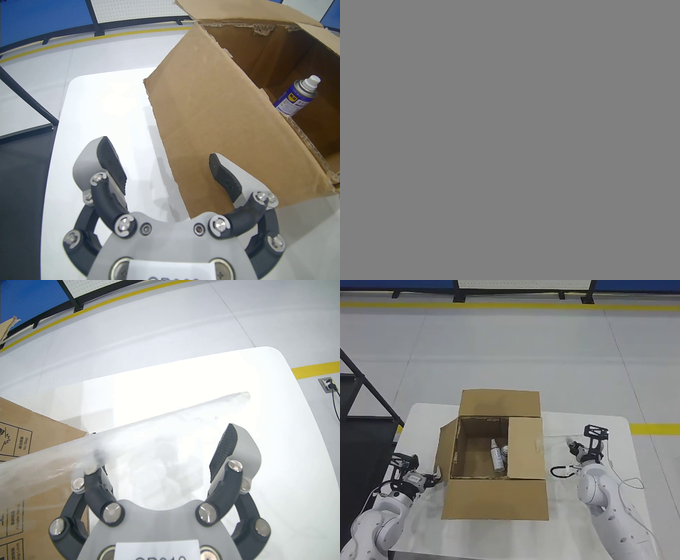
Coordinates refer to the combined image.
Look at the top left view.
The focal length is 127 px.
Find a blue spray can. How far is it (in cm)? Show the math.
Position in the image: (298, 96)
Edges: (290, 85), (308, 103)
Apparent span = √((308 - 290)² + (103 - 85)²) = 25 px
Actual span ≈ 4.3 cm
Distance = focal length · actual span / apparent span = 127 · 4.3 / 25 = 21.8 cm
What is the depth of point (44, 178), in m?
0.403
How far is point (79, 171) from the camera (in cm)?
8.2
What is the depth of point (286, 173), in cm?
9.3
